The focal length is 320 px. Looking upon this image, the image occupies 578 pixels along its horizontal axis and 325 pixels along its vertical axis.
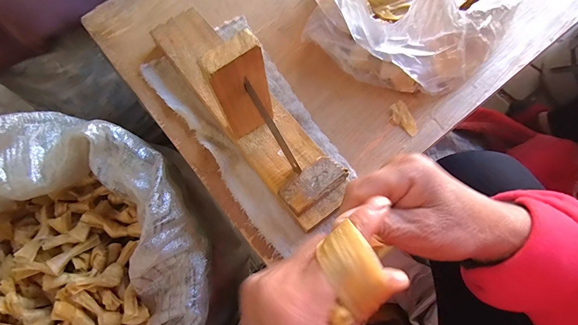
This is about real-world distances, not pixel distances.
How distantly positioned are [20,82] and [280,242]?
1.995 feet

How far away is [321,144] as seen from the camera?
319 mm

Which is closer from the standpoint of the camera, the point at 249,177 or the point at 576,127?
the point at 249,177

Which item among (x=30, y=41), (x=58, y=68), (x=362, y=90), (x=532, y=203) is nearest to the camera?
(x=532, y=203)

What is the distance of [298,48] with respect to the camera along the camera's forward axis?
1.202 feet

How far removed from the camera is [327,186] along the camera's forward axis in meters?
0.272

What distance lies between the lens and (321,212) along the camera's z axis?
27.5cm

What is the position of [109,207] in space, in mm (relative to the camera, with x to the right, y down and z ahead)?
(-224, 56, 383)

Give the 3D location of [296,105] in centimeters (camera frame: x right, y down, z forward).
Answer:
(0.7, -5.9, 33.3)

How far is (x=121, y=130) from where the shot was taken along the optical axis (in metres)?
0.337

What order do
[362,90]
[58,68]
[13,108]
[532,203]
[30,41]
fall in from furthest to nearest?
[13,108], [58,68], [30,41], [362,90], [532,203]

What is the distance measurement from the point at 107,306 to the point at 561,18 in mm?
598

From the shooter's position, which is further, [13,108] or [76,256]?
[13,108]

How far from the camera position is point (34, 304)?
0.344 m

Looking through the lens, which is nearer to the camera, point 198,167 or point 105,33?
point 198,167

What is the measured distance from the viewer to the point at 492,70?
358 mm

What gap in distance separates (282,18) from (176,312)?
1.124ft

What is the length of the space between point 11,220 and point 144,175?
0.207 m

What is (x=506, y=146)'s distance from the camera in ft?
2.420

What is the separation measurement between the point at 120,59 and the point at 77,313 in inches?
11.00

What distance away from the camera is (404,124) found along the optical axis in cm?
33.0

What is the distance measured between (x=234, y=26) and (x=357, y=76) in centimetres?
15.4

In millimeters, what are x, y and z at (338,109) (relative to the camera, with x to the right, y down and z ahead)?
(51, -56, 340)
